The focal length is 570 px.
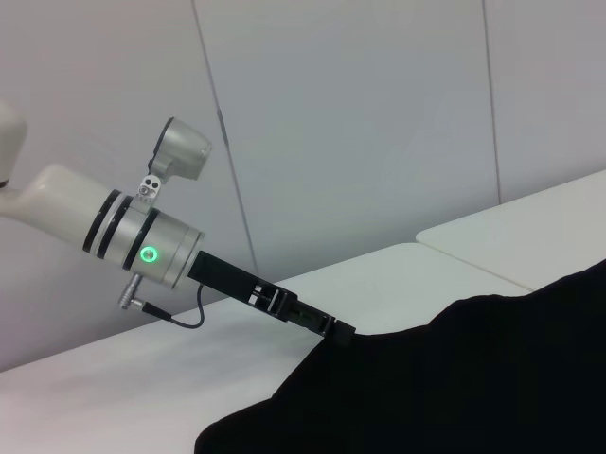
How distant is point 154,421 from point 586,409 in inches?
13.37

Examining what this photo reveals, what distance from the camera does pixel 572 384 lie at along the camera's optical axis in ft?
1.384

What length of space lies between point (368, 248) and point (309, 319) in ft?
1.240

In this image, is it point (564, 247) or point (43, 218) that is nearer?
point (43, 218)

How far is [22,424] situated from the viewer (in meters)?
0.530

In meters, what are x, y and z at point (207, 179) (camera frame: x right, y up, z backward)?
(-0.133, 0.066, -0.756)

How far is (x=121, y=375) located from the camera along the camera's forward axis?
1.923ft

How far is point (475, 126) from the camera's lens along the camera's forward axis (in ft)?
2.772

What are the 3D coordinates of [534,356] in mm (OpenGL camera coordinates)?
(181, -102, -465)

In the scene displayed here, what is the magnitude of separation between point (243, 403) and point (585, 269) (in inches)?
14.91

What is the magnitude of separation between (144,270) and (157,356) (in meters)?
0.206

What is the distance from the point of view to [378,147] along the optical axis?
0.810 metres

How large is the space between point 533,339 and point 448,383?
3.66 inches

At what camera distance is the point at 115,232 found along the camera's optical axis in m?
0.426

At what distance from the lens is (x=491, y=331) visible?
1.672 ft

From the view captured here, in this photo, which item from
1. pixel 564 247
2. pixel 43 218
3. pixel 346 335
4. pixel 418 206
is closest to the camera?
pixel 43 218

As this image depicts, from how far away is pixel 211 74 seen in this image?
72.1 centimetres

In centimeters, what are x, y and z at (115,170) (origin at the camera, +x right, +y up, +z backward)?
(-24.0, 7.3, -72.0)

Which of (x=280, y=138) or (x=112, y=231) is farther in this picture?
(x=280, y=138)

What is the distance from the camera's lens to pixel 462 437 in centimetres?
39.1

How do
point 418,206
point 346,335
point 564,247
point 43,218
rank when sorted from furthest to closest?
point 418,206 > point 564,247 > point 346,335 > point 43,218

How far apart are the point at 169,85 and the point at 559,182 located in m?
0.612
